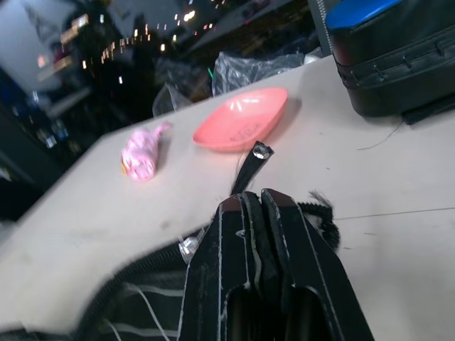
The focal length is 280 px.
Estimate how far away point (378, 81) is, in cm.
26.2
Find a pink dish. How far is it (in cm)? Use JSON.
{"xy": [247, 117], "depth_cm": 45.1}
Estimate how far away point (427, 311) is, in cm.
16.3
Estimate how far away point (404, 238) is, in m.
0.203
